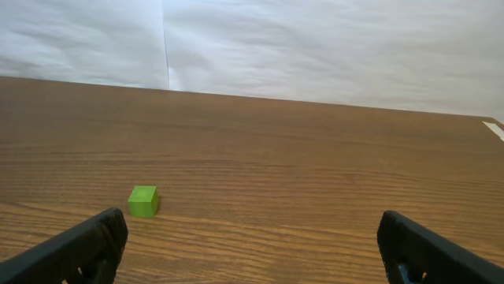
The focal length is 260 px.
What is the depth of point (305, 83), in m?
0.613
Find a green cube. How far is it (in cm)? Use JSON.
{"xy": [144, 200], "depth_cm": 30.0}
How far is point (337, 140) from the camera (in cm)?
49.2
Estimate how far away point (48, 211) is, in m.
0.308
